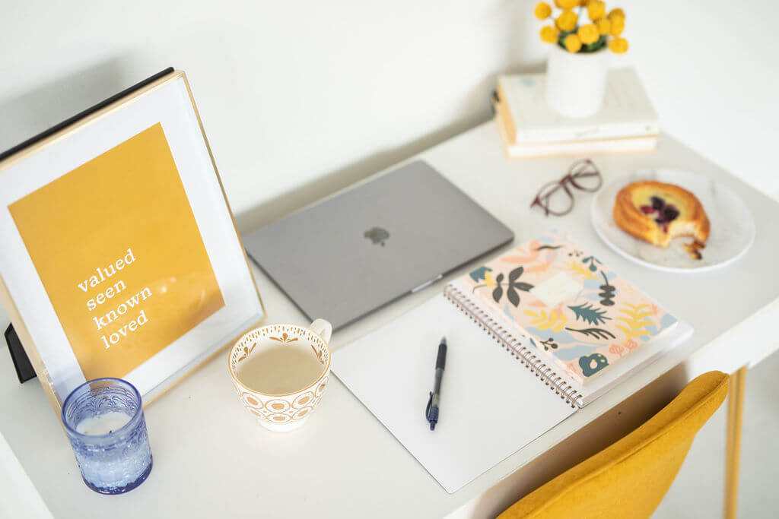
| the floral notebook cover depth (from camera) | 1196 millimetres |
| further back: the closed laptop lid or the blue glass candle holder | the closed laptop lid |
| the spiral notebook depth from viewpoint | 1172 millimetres |
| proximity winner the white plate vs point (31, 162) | point (31, 162) |
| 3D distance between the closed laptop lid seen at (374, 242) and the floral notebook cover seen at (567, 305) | 252 millimetres |
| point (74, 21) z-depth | 1070 millimetres |
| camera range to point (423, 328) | 1204 millimetres |
